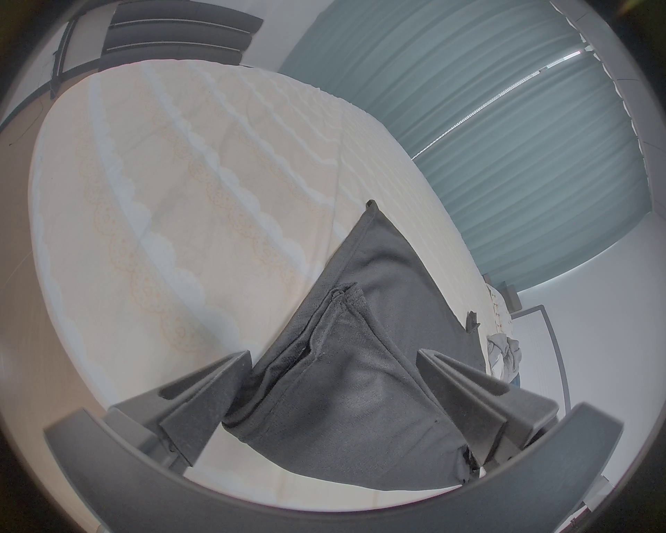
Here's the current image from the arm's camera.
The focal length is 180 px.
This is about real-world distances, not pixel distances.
Operator: Tell me how far it is between point (462, 274) and point (242, 114). Tell me briefly.
Robot: roughly 764 millimeters
Operator: how far point (179, 291) from point (479, 216)
Tell me briefly.
Robot: Close to 1875 millimeters.
Operator: How far away does point (182, 241) sit from the point where this was shot? Tell me briefly.
Robot: 92 millimeters, roughly.
Operator: How far is point (182, 241) away from point (485, 197)? Tell me briefly.
Robot: About 1841 millimeters.
Operator: Along the optical axis, what's the offset from point (179, 291) to point (242, 114)? Tell me briefly.
Robot: Roughly 89 millimeters farther from the camera.
Operator: please estimate depth for point (479, 216)
Tell me briefly.
Robot: 1272 millimeters.
